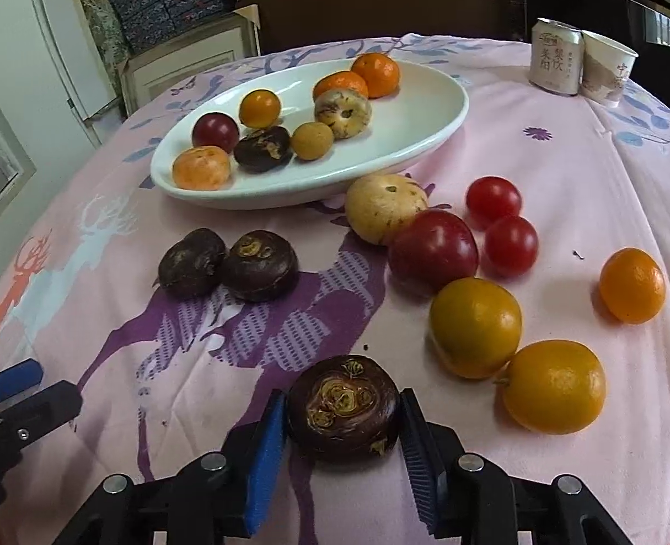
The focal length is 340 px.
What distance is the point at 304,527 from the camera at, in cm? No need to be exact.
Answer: 10 centimetres
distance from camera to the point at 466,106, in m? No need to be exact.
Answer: 0.20 metres
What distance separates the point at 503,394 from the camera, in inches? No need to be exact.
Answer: 4 inches
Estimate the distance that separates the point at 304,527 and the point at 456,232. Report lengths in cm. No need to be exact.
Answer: 13 centimetres
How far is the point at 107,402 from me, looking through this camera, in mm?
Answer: 146 millimetres
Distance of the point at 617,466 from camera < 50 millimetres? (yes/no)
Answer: no
